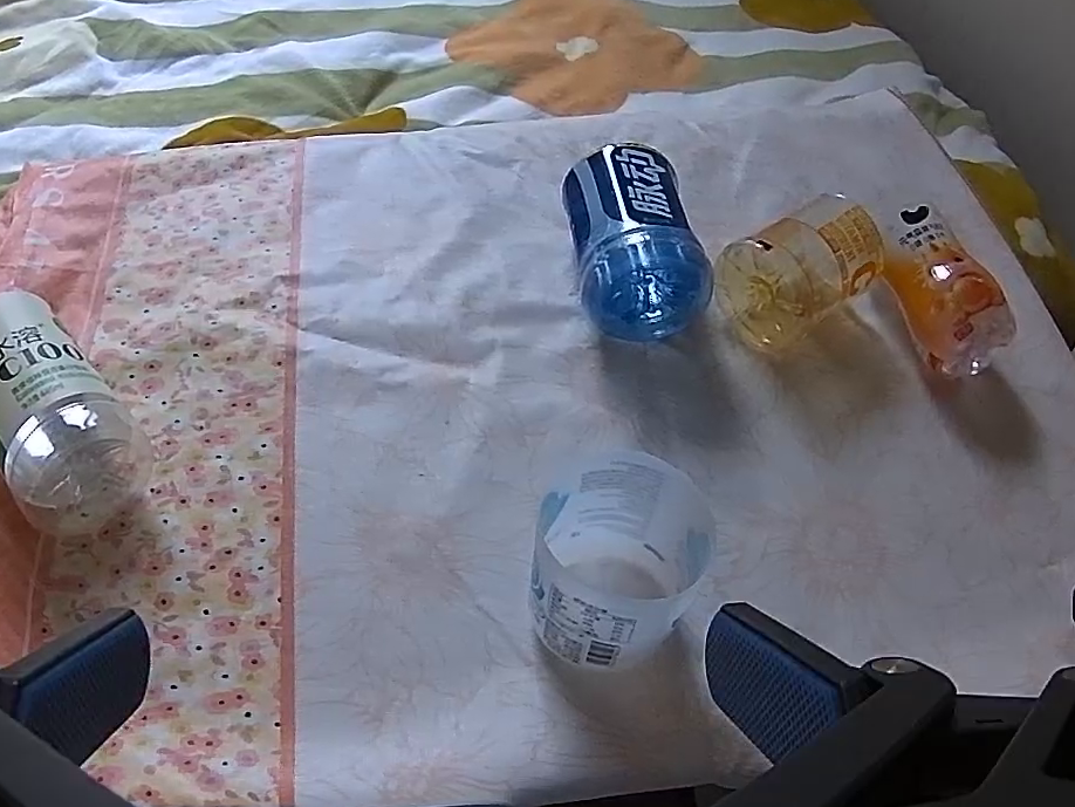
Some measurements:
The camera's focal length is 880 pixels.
The depth of the cloth-covered table at pixel <444, 423> is forty centimetres.
From the image, the width of the blue cup at pixel <634, 258> is estimated at six centimetres.
Measured point to point, the green-labelled cup at pixel <41, 394> and the flowered quilt at pixel <269, 0> are eighty-two centimetres apart.
Weighing the green-labelled cup at pixel <41, 394> against the blue cup at pixel <634, 258> for camera distance, the nearer is the green-labelled cup.
The depth of the orange cup at pixel <947, 305> is thirty-eight centimetres.
Relative to the camera, the yellow cup at pixel <795, 282> sits at a depth of thirty-eight centimetres.
